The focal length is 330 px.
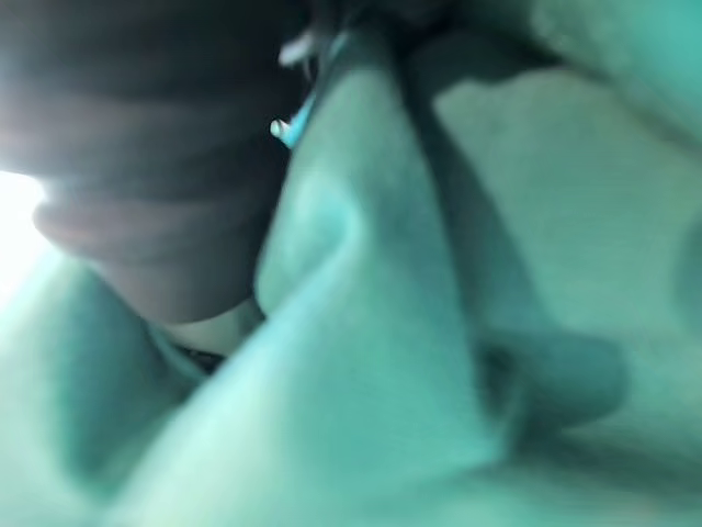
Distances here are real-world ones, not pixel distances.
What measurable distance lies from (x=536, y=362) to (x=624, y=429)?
1.9 centimetres

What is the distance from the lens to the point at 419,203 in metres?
0.062

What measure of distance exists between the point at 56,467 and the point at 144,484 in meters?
0.025

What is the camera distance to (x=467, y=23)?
69mm

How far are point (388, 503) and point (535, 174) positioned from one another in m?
0.067

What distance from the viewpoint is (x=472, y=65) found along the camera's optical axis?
65mm

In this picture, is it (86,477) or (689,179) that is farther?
(86,477)

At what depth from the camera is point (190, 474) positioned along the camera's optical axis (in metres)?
0.060

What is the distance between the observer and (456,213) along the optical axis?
66 millimetres

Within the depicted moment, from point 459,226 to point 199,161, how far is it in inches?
2.01

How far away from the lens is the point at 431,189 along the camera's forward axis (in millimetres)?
66

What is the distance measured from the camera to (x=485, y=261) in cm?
6.4

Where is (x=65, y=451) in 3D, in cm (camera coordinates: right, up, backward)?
(-6.2, -3.9, -7.3)

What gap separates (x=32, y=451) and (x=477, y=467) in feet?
0.325

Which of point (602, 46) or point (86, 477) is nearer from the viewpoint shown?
point (602, 46)

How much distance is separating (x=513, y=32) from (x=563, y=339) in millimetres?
59

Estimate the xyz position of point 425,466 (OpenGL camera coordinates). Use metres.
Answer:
(0.015, -0.035, -0.062)

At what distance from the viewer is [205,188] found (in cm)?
6.4

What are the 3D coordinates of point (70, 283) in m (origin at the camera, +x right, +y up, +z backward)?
(-0.069, -0.002, -0.083)

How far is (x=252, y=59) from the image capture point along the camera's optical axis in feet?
0.188
